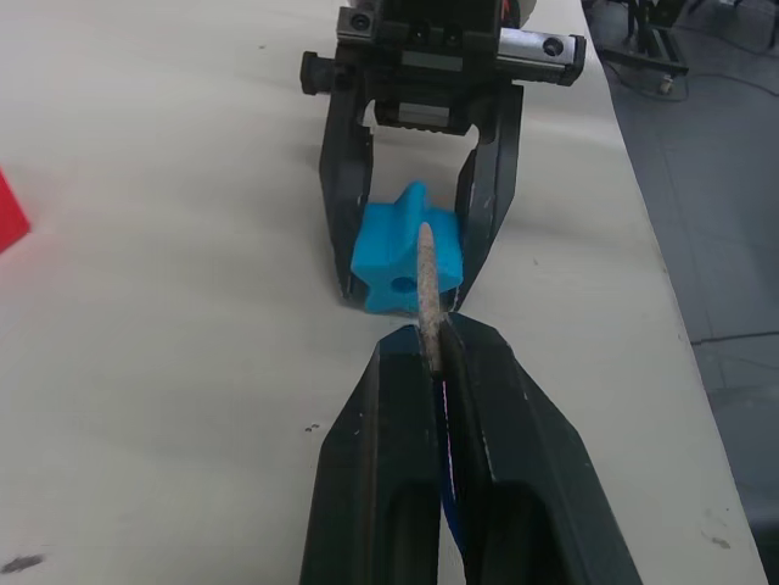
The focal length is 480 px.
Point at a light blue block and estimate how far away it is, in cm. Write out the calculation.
Position in the image: (385, 249)
Endpoints: (351, 269), (458, 230)
Span in the image = sqrt((458 - 351)**2 + (269 - 230)**2) = 114 px
Physical span ~ 3.7 cm
Distance = focal length * physical span / span in the image = 480 * 3.7 / 114 = 15.6 cm
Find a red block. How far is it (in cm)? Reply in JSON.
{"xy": [15, 224], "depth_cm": 16.0}
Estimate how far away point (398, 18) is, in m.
0.147
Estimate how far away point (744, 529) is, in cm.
12.6
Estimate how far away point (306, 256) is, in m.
0.169
